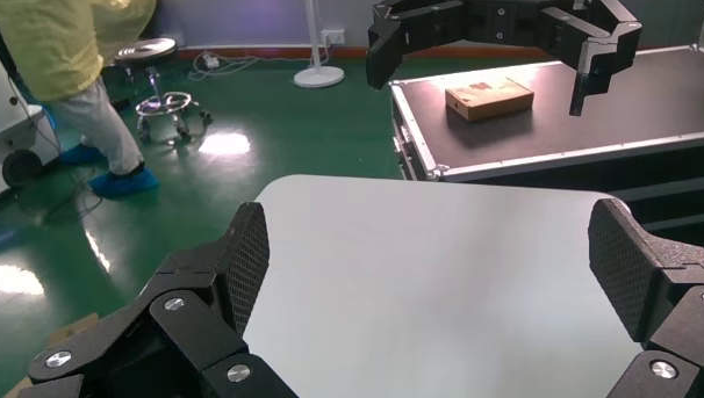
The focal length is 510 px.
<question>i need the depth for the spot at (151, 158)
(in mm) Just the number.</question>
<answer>2561</answer>
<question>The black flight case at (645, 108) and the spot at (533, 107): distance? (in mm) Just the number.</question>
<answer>341</answer>
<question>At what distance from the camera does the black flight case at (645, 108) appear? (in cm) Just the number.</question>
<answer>148.0</answer>
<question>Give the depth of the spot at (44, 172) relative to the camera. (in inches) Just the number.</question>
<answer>97.7</answer>
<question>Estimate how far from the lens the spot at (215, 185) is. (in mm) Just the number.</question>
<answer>2350</answer>
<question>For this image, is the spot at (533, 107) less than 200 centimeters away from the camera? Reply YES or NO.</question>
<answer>YES.</answer>
